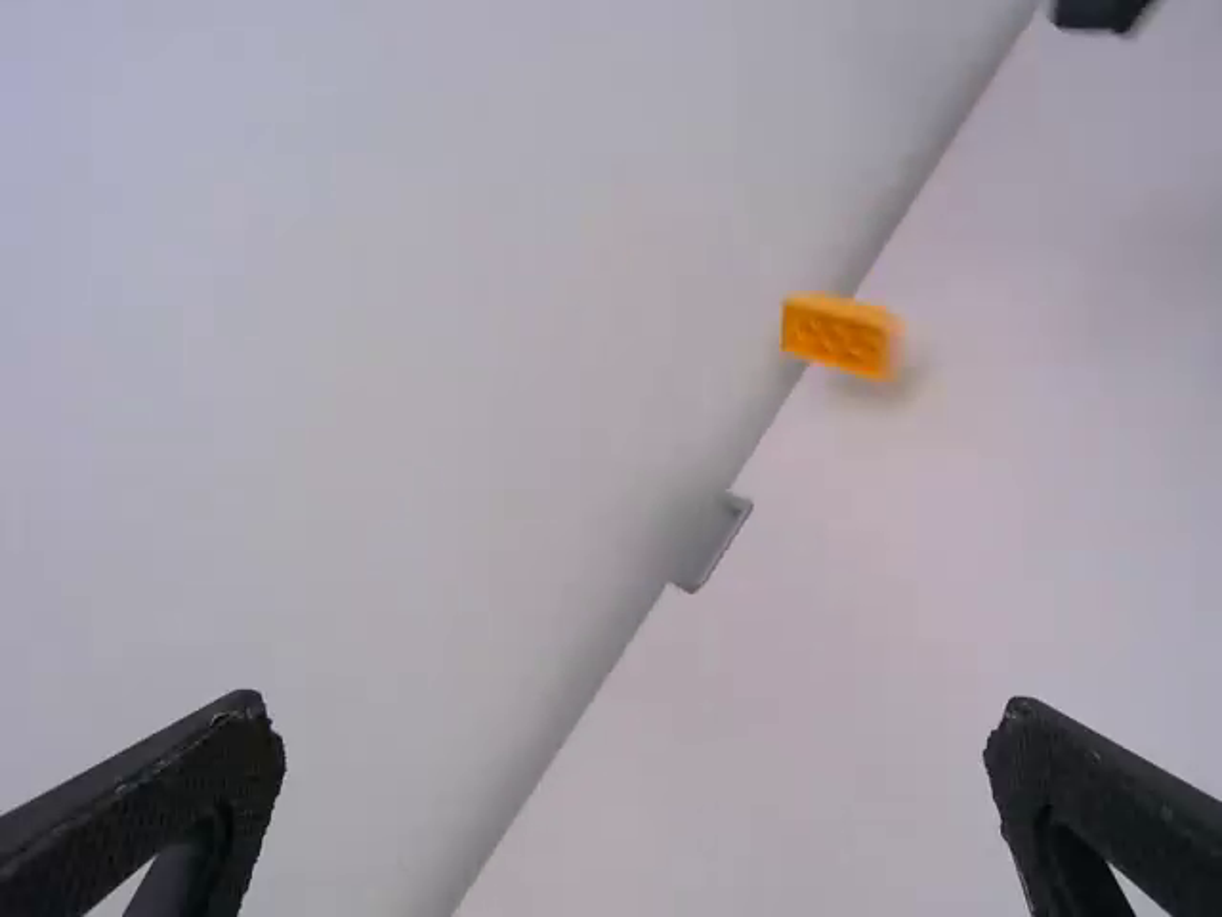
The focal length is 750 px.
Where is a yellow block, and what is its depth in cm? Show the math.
Position in the image: (850, 335)
Opposite edges: (831, 364), (850, 298)
Size in the image = √((850 - 831)² + (364 - 298)²) = 69 px
Real size ≈ 3.9 cm
Distance = focal length · real size / size in the image = 750 · 3.9 / 69 = 42.4 cm
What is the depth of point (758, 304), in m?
0.491
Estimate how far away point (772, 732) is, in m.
0.343
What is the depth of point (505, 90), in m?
0.398
